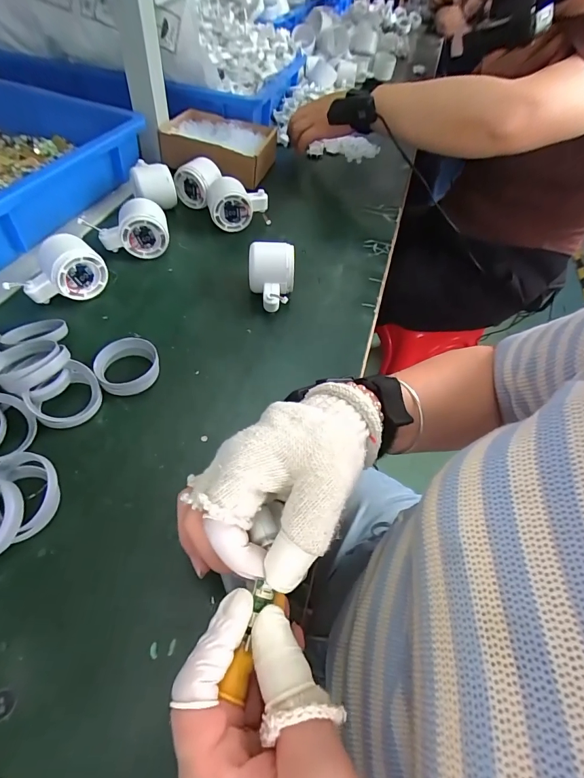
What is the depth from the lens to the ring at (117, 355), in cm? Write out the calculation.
Edges: (92, 368), (159, 368)
Physical size across the line of sight ~ 6.7 cm
Size in the image = 159 - 92 = 67 px
Focal length ~ 380 px
Depth = focal length * physical size / size in the image = 380 * 6.7 / 67 = 38.0 cm
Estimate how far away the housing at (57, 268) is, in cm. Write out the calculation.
Edges: (2, 283), (107, 283)
Physical size across the line of sight ~ 11.9 cm
Size in the image = 107 - 2 = 105 px
Depth = focal length * physical size / size in the image = 380 * 11.9 / 105 = 43.1 cm
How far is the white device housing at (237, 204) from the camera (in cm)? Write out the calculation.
Edges: (206, 204), (268, 204)
Physical size across the line of sight ~ 9.0 cm
Size in the image = 268 - 206 = 62 px
Depth = focal length * physical size / size in the image = 380 * 9.0 / 62 = 55.2 cm
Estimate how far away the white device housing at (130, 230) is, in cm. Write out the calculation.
Edges: (95, 229), (168, 229)
Physical size across the line of sight ~ 9.5 cm
Size in the image = 168 - 95 = 73 px
Depth = focal length * physical size / size in the image = 380 * 9.5 / 73 = 49.5 cm
